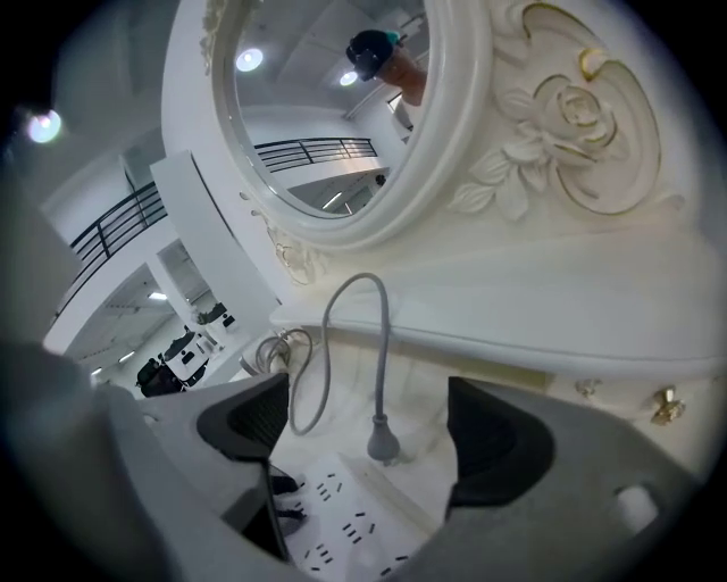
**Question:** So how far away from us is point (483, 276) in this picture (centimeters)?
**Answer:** 13.8 cm.

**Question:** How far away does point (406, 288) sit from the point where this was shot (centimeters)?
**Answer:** 19.3 cm.

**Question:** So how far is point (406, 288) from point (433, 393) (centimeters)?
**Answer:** 12.0 cm.

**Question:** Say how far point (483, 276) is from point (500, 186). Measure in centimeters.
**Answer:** 8.4 cm.

